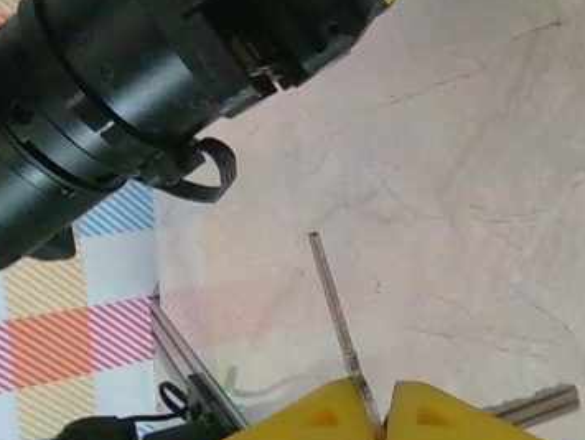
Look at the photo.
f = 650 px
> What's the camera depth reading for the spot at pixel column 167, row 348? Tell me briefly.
Around 0.798 m.
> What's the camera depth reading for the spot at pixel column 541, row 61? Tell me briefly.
Around 0.193 m.
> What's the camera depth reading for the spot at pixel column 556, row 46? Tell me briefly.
Around 0.187 m.
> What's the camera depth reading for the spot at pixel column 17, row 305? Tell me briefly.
Around 0.806 m.
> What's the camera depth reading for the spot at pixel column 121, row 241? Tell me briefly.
Around 0.839 m.
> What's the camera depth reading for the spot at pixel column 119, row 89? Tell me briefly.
Around 0.164 m.
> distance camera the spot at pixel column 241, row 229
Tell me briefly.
Around 0.488 m.
